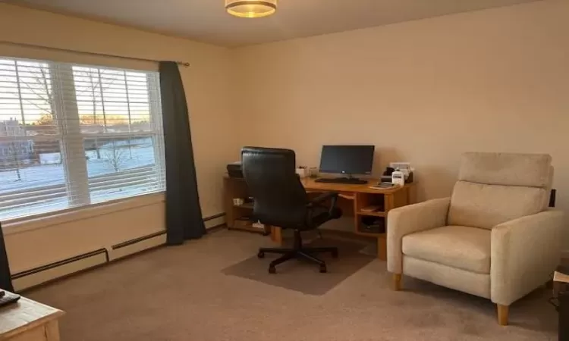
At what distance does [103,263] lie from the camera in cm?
379

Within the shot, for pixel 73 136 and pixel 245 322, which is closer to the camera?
pixel 245 322

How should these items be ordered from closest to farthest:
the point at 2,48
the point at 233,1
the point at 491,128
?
the point at 233,1 → the point at 2,48 → the point at 491,128

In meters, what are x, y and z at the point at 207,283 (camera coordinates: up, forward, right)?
(-0.88, 3.26, -0.60)

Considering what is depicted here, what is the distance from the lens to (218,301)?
115 inches

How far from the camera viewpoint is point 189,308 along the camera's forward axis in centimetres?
285

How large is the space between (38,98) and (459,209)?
11.2ft

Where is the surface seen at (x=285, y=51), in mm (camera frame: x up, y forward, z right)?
(1348, 4715, 13)

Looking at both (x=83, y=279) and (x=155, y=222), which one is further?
(x=155, y=222)

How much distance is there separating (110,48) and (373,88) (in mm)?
2527

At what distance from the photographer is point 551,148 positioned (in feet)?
11.2

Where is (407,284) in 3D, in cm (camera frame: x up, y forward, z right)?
(-85, 310, 91)

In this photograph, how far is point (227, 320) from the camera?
264 cm

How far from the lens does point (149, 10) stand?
10.9ft

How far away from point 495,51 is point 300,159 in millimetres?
2213

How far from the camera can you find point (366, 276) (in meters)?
3.29

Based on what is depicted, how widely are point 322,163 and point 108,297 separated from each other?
2.35m

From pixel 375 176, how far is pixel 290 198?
1.37 m

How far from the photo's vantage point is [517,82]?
349 cm

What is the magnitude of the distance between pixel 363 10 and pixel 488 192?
1780 mm

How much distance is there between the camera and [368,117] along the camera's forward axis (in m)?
4.27

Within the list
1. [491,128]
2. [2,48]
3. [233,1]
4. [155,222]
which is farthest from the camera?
[155,222]

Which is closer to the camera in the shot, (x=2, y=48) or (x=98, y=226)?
(x=2, y=48)
